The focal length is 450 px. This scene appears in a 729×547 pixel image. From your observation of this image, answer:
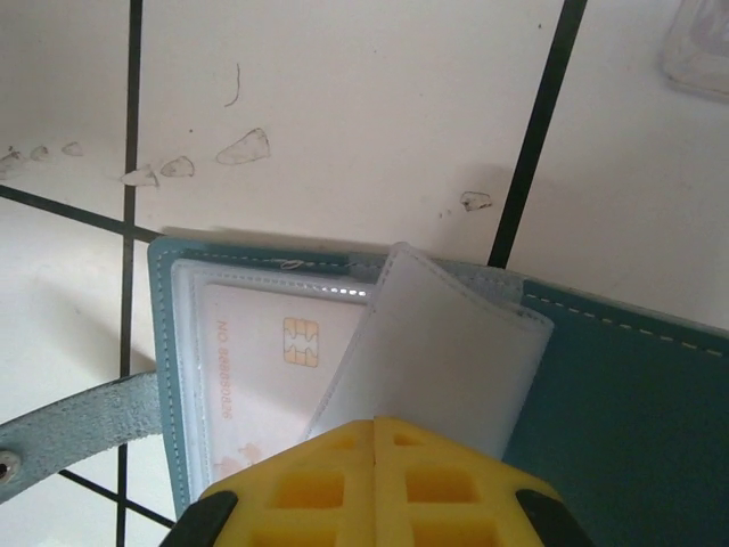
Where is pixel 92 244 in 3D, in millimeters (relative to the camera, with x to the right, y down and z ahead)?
(-81, -10, 134)

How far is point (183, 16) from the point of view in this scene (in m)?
0.107

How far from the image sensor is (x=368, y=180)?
0.103 metres

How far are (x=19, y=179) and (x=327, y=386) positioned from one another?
11.5cm

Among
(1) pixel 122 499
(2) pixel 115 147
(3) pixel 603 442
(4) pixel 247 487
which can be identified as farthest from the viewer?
(1) pixel 122 499

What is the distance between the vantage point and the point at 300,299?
0.355 feet

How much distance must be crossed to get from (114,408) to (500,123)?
13.0 cm

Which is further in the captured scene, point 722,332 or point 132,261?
point 132,261

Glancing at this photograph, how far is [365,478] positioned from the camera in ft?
0.219

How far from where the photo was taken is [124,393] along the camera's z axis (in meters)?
0.133

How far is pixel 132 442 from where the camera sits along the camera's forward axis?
15.0 centimetres

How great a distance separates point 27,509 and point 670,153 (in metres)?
0.245

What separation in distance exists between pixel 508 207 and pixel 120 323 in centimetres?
11.8

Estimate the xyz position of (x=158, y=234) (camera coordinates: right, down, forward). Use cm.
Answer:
(-5.7, -1.2, 12.5)

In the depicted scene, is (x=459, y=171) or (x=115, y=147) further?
(x=115, y=147)

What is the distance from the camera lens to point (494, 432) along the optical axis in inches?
3.72

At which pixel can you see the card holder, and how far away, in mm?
(638, 399), 89 mm

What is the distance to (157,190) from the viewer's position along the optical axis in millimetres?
122
